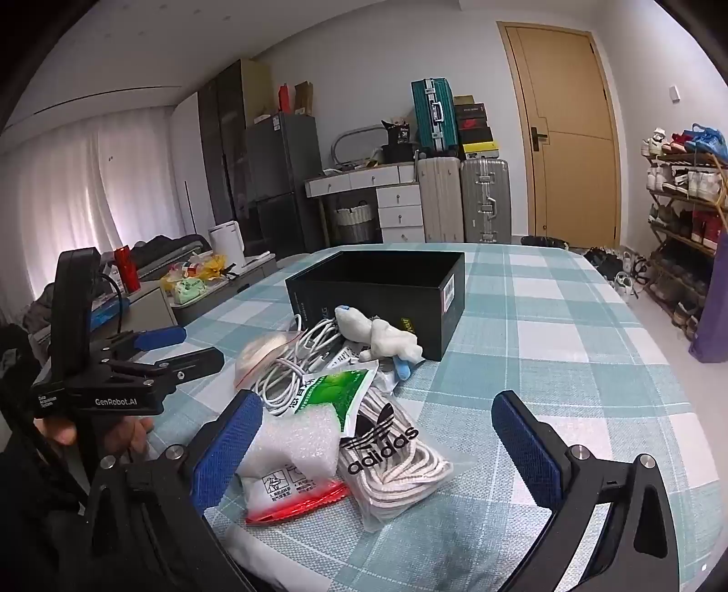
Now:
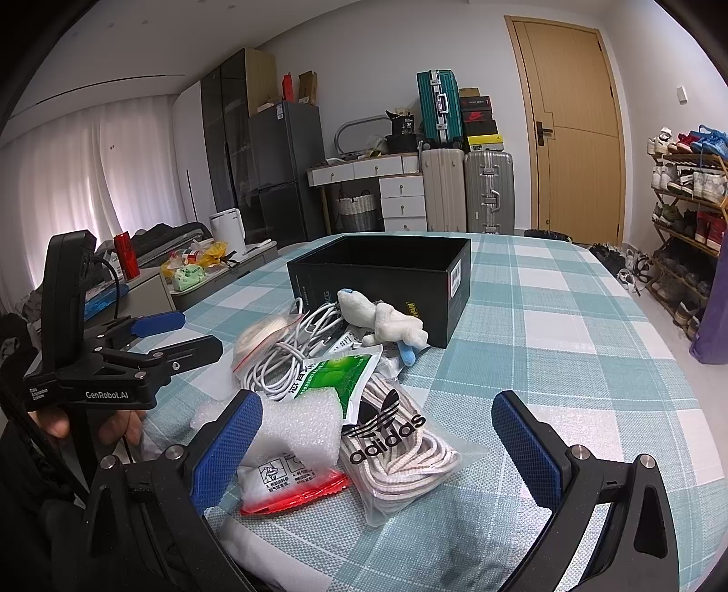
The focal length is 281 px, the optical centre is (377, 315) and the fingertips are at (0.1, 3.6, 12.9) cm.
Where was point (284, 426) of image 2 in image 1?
[285, 440]
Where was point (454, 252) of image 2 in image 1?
[447, 268]
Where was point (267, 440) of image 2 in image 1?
[269, 453]
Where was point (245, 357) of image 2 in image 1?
[247, 373]
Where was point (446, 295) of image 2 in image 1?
[439, 311]
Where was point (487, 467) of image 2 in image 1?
[479, 475]
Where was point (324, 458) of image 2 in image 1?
[323, 469]
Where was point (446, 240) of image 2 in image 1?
[439, 255]
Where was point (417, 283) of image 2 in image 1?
[411, 299]
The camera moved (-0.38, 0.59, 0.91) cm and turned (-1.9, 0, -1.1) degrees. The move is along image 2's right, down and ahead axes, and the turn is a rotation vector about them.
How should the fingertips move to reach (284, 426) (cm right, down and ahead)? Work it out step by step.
Match in image 1: (285, 440)
Lens distortion: too large to triangulate
Estimated depth ≈ 12.4 cm
Right of the camera ≈ -4.6 cm
Down from the camera ≈ 5.4 cm
Offset = (right, down, depth) - fingertips = (-4.6, 5.4, 12.4) - (0.1, 3.6, 12.9) = (-4.7, 1.8, -0.5) cm
Is that point where the fingertips would close? maybe
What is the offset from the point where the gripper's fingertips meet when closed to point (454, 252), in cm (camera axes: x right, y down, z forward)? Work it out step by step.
Match in image 1: (447, 268)
Lens distortion: small
Without the rotation = (447, 268) rotated by (1.9, 0, 1.1) degrees = (448, 260)
Shift in y = 260 - 252 = 8 px, too small to triangulate
Estimated depth ≈ 31.5 cm
Right of the camera ≈ 9.0 cm
Down from the camera ≈ -7.3 cm
Offset = (right, down, depth) - fingertips = (9.0, -7.3, 31.5) - (0.1, 3.6, 12.9) = (8.9, -10.9, 18.6) cm
Is that point where the fingertips would close? no
